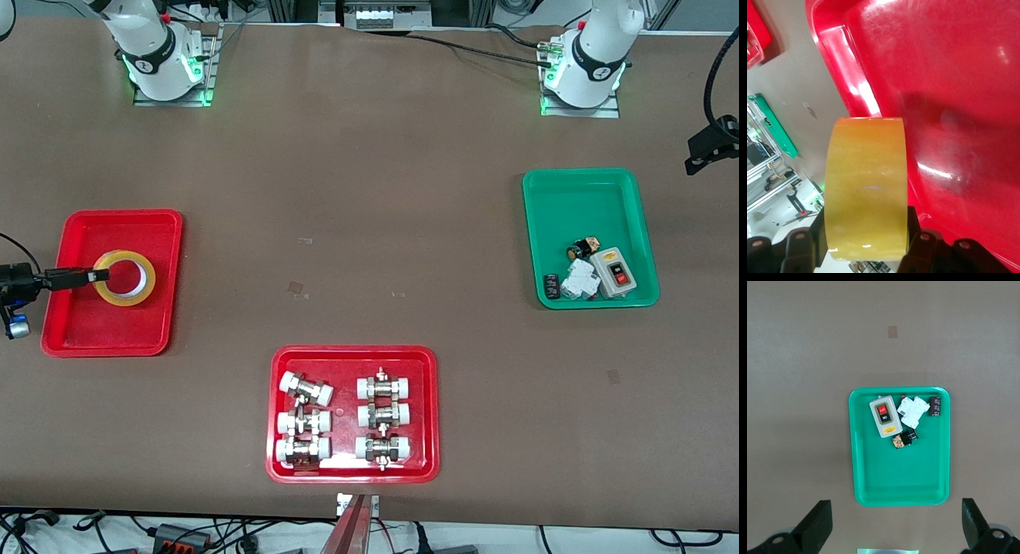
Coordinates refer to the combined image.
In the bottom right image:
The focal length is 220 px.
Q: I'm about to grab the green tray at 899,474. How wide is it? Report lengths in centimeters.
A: 26.7cm
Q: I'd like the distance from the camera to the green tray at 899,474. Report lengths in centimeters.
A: 63.3cm
